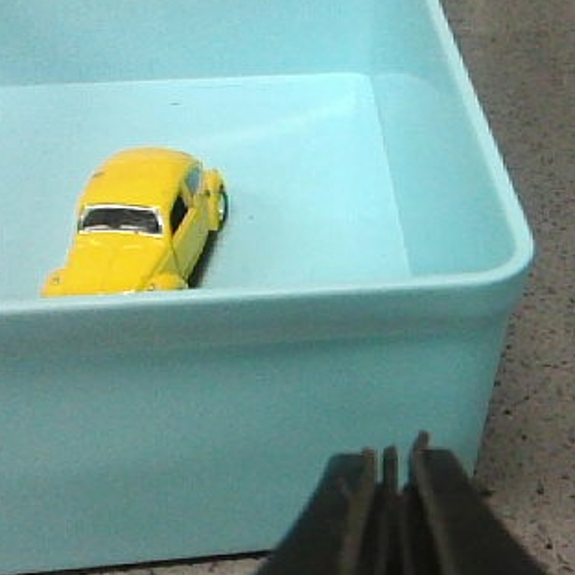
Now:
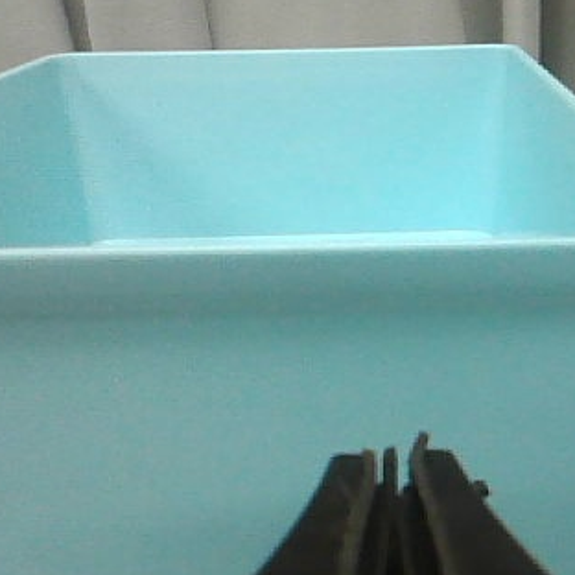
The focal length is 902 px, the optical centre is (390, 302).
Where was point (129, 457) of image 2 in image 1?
[0, 465]
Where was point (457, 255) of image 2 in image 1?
[288, 305]
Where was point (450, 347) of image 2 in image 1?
[289, 370]
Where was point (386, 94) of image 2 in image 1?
out of view
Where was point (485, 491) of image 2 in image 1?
hidden
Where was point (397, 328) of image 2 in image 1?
[238, 360]
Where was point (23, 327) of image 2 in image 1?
out of view
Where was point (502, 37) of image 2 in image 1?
out of view
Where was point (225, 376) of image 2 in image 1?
[81, 403]
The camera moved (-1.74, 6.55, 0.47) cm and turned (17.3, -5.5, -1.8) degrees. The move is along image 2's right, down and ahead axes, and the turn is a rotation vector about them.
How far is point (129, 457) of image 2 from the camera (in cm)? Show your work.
In image 1: (0, 465)
Lens distortion: small
Corrected for the turn = (0, 465) rotated by (-17.3, 5.5, 1.8) degrees = (55, 747)
Parallax in y = 747 - 457 = 290 px
Pixels from centre = 747 - 302 = 445 px
Depth = (focal length * move down - pixels from centre * move ahead) / parallax = (902 * 6.55 - 445 * 0.47) / 290 = (5908.1 - 209.15) / 290 = 5698.95 / 290 = 19.7 cm
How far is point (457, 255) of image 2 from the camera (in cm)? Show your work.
In image 1: (288, 305)
Lens distortion: small
Corrected for the turn = (288, 305) rotated by (-17.3, 5.5, 1.8) degrees = (368, 583)
Parallax in y = 583 - 255 = 328 px
Pixels from centre = 583 - 302 = 281 px
Depth = (focal length * move down - pixels from centre * move ahead) / parallax = (902 * 6.55 - 281 * 0.47) / 328 = (5908.1 - 132.07) / 328 = 5776.03 / 328 = 17.6 cm
